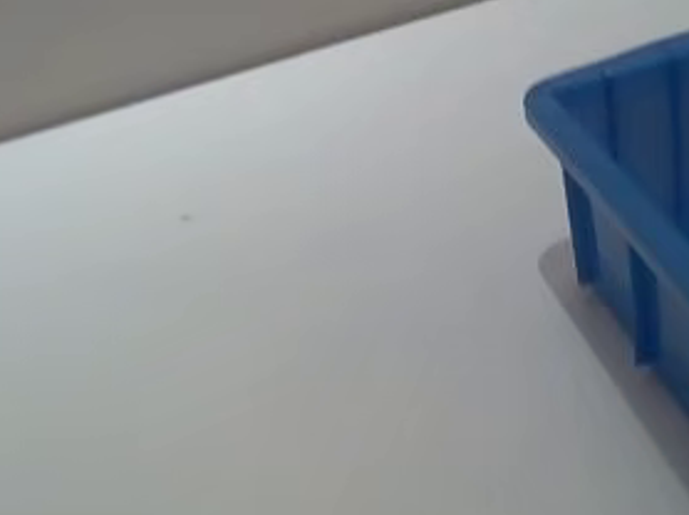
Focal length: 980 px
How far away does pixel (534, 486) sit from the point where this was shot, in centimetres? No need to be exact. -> 27 cm
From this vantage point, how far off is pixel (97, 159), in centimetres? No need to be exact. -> 49 cm
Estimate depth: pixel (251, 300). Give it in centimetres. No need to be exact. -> 37 cm
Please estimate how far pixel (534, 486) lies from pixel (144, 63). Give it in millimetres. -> 360 mm
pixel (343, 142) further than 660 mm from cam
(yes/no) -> no
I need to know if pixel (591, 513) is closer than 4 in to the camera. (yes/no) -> no
